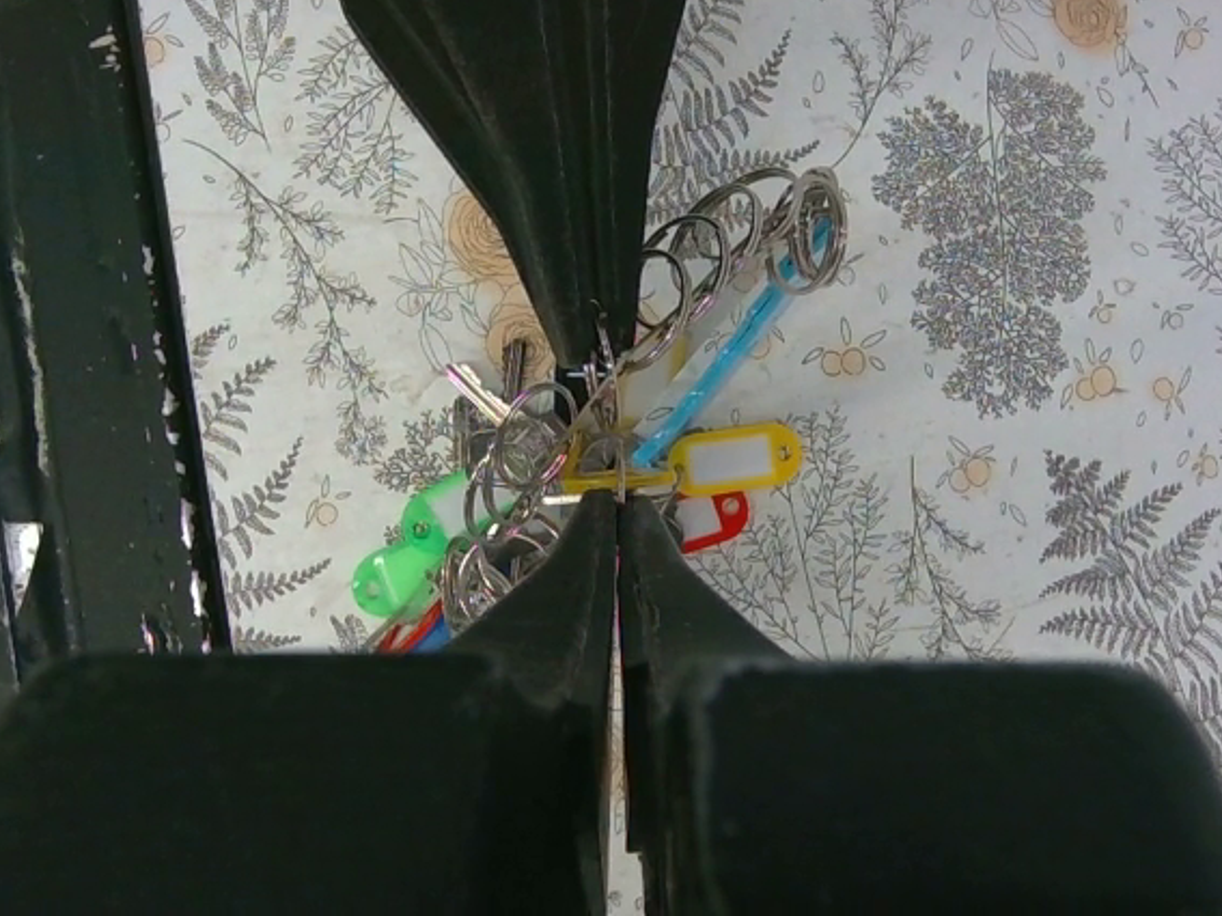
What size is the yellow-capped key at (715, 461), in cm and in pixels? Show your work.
Physical size ≈ 4.7 cm
Endpoints: (669, 467), (799, 452)
Size in pixels = √((799 − 669)² + (467 − 452)²) = 131 px
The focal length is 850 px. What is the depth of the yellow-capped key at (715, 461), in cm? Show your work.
Distance = focal length × physical size / size in pixels = 850 × 4.7 / 131 = 30.5 cm
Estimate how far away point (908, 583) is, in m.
0.301
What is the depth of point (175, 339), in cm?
28.8
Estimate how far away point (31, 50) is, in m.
0.289
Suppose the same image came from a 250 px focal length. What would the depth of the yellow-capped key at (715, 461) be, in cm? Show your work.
Distance = focal length × physical size / size in pixels = 250 × 4.7 / 131 = 9.0 cm
